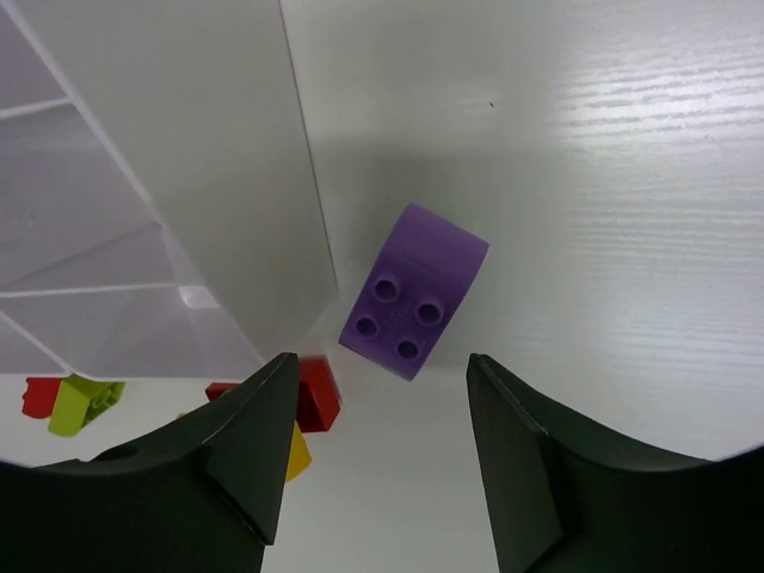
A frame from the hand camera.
Should a gripper that must stay clear of the small green lego @ column 84, row 399 avoid moving left from the purple brick @ column 427, row 263, as seen by the camera? Yes.
With fake shallow focus locked on the nearest part of the scene, which of the purple brick @ column 427, row 263 or the small green lego @ column 84, row 399 would look softer? The small green lego.
Working rightmost-first in the camera view, which should be grasped before the other, the small green lego @ column 84, row 399 or the purple brick @ column 427, row 263? The purple brick.
Is it correct to say that the purple brick @ column 427, row 263 sits nearer to the camera than the small green lego @ column 84, row 399? Yes.
